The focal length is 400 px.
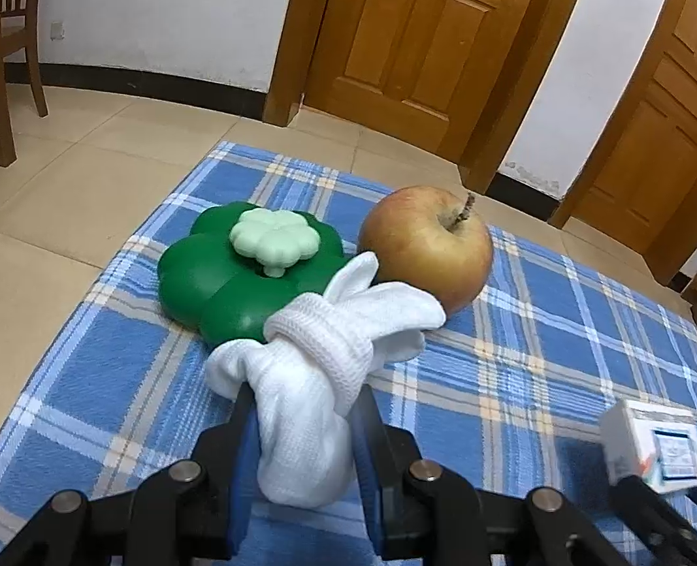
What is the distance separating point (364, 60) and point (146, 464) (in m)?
1.789

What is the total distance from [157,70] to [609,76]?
1856mm

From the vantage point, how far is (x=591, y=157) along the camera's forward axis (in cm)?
144.4

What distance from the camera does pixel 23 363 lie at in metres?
0.613

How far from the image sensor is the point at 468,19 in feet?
4.402

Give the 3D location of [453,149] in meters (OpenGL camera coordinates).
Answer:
(0.487, 0.612, -1.735)

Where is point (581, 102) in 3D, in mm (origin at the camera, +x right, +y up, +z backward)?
(943, 713, -1288)

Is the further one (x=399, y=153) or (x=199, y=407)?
(x=399, y=153)

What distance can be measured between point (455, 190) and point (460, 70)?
53.3 centimetres

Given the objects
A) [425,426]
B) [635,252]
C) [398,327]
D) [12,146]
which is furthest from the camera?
[635,252]

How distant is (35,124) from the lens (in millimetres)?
1162

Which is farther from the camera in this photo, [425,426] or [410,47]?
[410,47]

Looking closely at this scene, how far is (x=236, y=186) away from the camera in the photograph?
254 millimetres

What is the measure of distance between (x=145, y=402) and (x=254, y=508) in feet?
0.192

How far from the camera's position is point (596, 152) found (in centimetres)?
142.5

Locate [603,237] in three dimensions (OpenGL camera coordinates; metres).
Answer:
(1.382, 0.251, -1.845)

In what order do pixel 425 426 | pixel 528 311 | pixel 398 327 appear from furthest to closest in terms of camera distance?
pixel 528 311
pixel 425 426
pixel 398 327

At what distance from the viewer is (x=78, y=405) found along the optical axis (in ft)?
0.409

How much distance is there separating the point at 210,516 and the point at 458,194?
163.9 cm

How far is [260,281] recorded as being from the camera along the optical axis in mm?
163

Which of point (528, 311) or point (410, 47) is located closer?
point (528, 311)

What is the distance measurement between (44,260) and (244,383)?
100.0cm

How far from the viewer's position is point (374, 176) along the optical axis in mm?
1462
